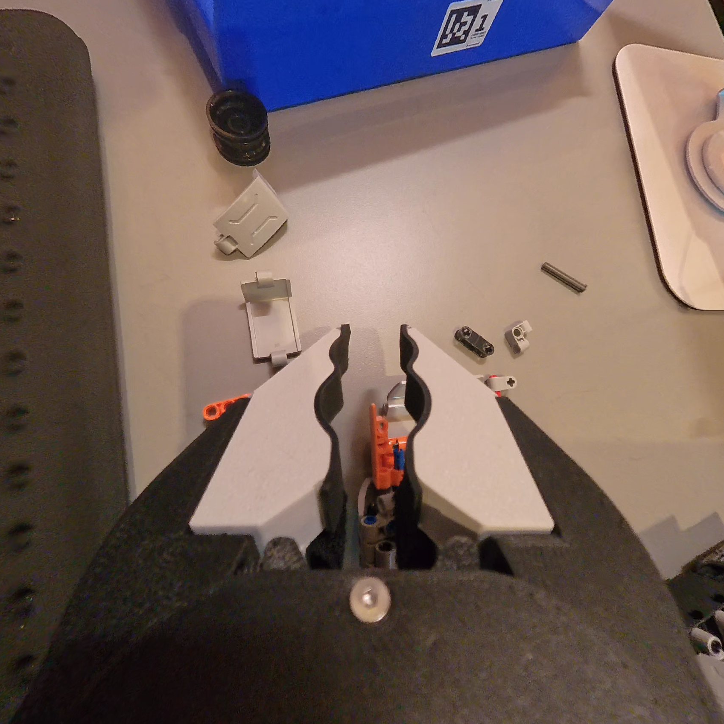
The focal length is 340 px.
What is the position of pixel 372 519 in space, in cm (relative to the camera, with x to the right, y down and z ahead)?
(0.5, 7.3, 15.9)

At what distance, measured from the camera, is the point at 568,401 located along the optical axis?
0.205 metres

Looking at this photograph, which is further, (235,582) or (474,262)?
(474,262)

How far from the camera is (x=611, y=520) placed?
0.206 ft

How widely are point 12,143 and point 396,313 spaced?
0.193 meters

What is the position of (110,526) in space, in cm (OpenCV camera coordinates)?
(-10.1, 6.7, 14.3)

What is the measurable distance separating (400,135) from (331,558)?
0.825 ft

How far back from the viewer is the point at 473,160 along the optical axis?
0.229 meters

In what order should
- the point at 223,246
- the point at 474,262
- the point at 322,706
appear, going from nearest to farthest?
the point at 322,706, the point at 223,246, the point at 474,262

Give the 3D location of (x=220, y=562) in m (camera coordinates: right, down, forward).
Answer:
(-0.023, 0.033, 0.058)

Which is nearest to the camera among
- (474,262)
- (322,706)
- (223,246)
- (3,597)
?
(322,706)

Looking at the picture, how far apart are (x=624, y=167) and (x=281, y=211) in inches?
10.07

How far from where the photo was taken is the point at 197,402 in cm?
17.2

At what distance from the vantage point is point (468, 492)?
68 millimetres

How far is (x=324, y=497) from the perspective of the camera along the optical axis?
71 mm

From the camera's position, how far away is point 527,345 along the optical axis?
0.201 m

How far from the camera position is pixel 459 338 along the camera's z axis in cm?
19.8

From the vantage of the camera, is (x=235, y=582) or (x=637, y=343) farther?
(x=637, y=343)

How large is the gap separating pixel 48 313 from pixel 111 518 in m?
0.090

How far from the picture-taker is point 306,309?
0.191m

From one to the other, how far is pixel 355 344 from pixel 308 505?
0.129 m

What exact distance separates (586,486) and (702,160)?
33.7 cm

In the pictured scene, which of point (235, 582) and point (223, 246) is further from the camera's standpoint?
point (223, 246)
